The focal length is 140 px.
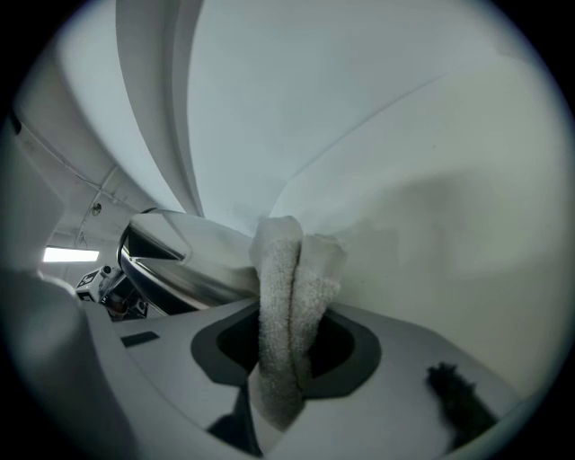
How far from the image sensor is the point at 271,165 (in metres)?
0.545

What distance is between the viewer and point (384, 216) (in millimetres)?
120

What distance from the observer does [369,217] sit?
13.6 cm

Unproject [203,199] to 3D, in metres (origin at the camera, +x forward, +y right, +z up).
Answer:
(1.264, -0.870, 0.304)

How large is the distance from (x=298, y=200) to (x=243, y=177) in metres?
0.478

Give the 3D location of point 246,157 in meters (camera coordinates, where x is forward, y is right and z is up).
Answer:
(0.545, -0.179, 0.311)

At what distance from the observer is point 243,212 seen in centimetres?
118.2

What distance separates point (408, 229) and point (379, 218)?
0.034 metres

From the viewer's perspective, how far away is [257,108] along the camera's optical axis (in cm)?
32.4

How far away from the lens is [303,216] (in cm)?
27.8

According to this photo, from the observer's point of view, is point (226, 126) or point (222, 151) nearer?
point (226, 126)

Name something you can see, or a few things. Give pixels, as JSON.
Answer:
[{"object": "shiny kettle", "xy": [175, 260]}, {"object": "cloth", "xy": [283, 270]}]

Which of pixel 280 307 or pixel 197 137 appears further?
pixel 197 137

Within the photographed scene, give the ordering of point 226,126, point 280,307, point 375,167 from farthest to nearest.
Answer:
point 226,126
point 375,167
point 280,307

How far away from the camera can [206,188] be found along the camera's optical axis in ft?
3.257

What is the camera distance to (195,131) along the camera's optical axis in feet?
1.542

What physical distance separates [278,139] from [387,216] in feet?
1.423

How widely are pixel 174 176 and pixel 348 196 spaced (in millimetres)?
1214
